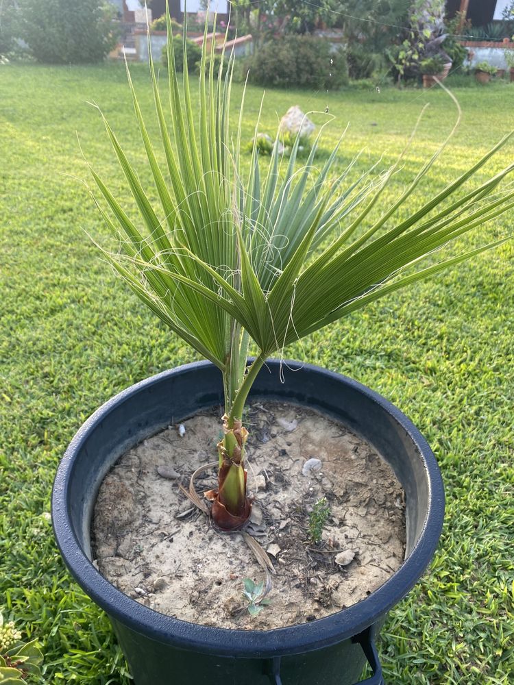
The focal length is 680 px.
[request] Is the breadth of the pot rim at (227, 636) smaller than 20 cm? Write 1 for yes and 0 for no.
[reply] 0
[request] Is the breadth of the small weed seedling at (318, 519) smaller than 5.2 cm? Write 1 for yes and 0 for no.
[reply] 1
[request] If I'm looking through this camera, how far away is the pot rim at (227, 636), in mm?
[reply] I'd say 781 mm.
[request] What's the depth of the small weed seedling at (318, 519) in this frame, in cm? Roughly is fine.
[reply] It's 105 cm away.
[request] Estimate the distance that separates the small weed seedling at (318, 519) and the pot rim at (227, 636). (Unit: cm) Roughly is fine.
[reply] ~31 cm
